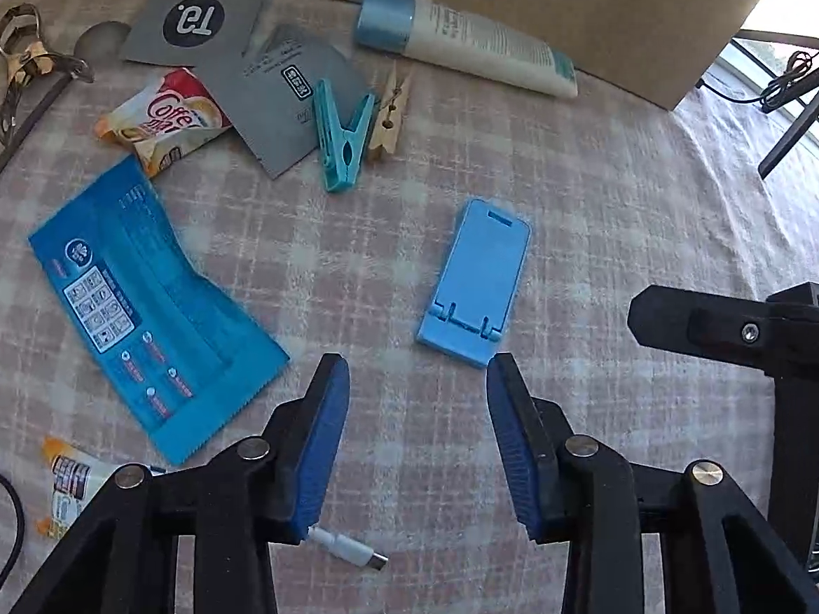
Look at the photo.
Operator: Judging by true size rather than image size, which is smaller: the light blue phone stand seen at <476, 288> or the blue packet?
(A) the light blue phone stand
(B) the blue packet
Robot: (A) the light blue phone stand
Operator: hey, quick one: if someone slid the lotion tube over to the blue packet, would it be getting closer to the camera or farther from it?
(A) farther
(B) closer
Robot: (B) closer
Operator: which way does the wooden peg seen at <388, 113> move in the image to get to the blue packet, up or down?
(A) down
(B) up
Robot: (A) down
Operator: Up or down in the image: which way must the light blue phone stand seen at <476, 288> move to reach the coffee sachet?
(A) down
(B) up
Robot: (B) up
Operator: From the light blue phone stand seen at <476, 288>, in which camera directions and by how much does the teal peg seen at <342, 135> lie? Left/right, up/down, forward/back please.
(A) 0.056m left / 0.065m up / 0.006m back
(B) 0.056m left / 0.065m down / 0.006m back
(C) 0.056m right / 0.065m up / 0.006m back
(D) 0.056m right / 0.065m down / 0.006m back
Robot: (A) 0.056m left / 0.065m up / 0.006m back
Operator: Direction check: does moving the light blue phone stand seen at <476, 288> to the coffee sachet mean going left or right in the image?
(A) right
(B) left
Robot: (B) left
